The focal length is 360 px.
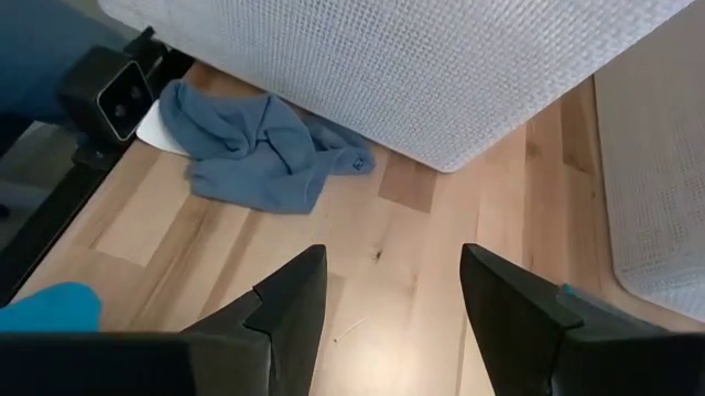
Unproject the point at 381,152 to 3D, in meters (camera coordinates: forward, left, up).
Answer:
(0.310, -0.022, 0.041)

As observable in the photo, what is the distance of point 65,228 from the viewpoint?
0.722 feet

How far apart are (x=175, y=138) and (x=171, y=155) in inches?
0.53

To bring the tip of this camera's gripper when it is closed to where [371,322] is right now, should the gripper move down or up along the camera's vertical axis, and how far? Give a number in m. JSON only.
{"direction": "down", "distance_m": 0.065}

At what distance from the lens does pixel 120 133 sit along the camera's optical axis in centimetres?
23.7

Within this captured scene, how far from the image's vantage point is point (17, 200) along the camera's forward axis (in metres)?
0.91

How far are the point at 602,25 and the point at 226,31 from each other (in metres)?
0.22

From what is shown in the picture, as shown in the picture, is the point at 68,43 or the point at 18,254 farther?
the point at 68,43

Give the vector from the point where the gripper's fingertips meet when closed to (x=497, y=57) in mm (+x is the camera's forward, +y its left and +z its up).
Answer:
(89, -68, 98)

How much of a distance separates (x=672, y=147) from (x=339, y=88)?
11.10 inches

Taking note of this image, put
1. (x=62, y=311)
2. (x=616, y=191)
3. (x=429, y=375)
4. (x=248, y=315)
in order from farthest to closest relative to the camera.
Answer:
(x=616, y=191), (x=429, y=375), (x=62, y=311), (x=248, y=315)

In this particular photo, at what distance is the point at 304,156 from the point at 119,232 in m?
0.13

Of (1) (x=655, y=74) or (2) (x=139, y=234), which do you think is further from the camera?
(1) (x=655, y=74)

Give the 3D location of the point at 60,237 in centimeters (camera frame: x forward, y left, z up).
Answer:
(21.7, 18.2, -2.3)

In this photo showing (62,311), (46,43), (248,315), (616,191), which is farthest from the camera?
(46,43)

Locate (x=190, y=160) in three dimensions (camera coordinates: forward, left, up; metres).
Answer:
(0.261, 0.122, 0.029)

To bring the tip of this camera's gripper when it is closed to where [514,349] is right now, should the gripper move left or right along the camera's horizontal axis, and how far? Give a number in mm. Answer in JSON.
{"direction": "right", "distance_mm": 23}

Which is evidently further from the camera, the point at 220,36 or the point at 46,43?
the point at 46,43

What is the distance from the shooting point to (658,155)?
30.7 centimetres

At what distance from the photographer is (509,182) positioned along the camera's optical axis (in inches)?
13.16

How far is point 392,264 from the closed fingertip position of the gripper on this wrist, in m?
0.16

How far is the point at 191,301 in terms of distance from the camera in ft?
0.72

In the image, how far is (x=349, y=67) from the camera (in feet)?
0.79

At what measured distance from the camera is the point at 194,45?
0.27m

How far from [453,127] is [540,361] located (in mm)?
212

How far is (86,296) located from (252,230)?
0.10 metres

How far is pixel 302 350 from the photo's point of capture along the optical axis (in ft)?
0.26
